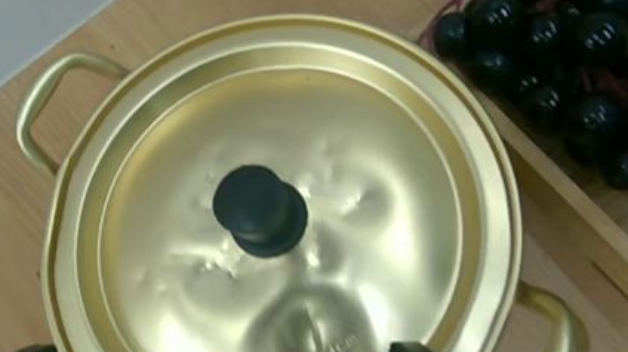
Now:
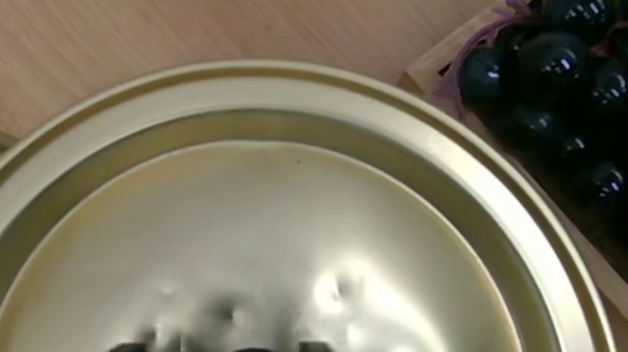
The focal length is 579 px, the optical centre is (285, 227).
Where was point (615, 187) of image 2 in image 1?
[553, 103]
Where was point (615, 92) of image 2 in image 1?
[549, 34]
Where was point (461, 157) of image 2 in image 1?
[414, 68]
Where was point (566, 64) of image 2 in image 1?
[505, 13]
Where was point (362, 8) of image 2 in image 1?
[380, 4]
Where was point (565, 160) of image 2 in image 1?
[521, 92]
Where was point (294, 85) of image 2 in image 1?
[304, 29]
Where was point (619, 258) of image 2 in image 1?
[577, 171]
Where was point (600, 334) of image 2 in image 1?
[507, 175]
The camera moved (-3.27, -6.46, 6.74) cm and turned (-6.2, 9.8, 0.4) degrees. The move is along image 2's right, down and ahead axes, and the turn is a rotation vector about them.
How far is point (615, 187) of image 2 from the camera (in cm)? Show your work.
In image 1: (553, 103)
Lens distortion: small
Without the rotation = (553, 103) rotated by (6.2, -9.8, -0.4) degrees = (445, 44)
Parallax in x = 445 - 615 = -170 px
Pixels from centre = 445 - 285 = 160 px
Depth = (focal length * move right - pixels from centre * move ahead) / parallax = (579 * (-3.27) - 160 * 6.74) / (-170) = (-1893.33 - 1078.4) / (-170) = -2971.73 / (-170) = 17.5 cm
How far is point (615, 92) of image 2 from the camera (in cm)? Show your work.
In image 1: (549, 34)
Lens distortion: small
Without the rotation = (549, 34) rotated by (6.2, -9.8, -0.4) degrees = (444, -26)
Parallax in x = 444 - 615 = -171 px
Pixels from centre = 444 - 285 = 159 px
Depth = (focal length * move right - pixels from centre * move ahead) / parallax = (579 * (-3.27) - 159 * 6.74) / (-171) = (-1893.33 - 1071.66) / (-171) = -2964.99 / (-171) = 17.3 cm
